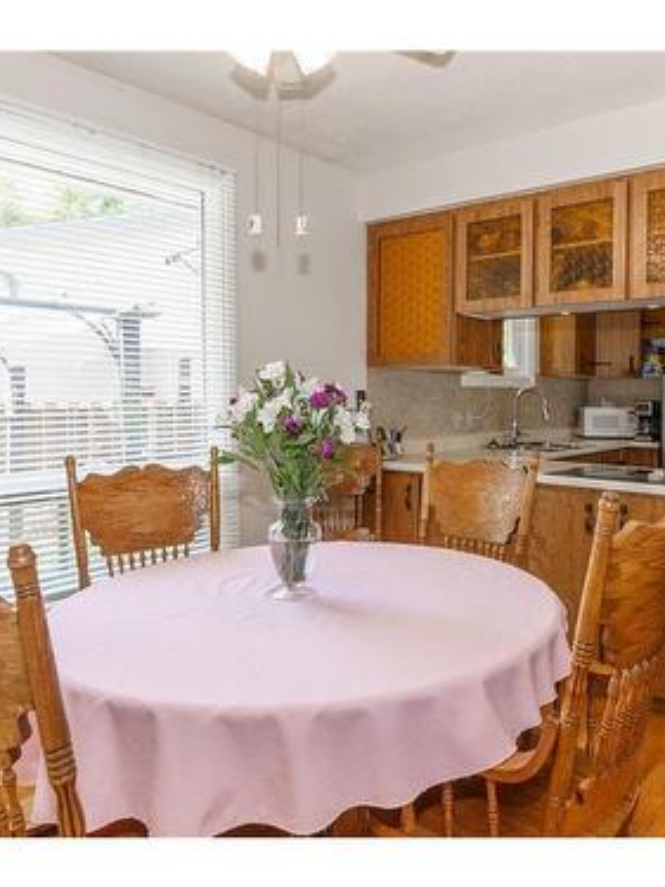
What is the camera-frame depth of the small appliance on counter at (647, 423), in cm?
516.4
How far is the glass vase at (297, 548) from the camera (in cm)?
165.1
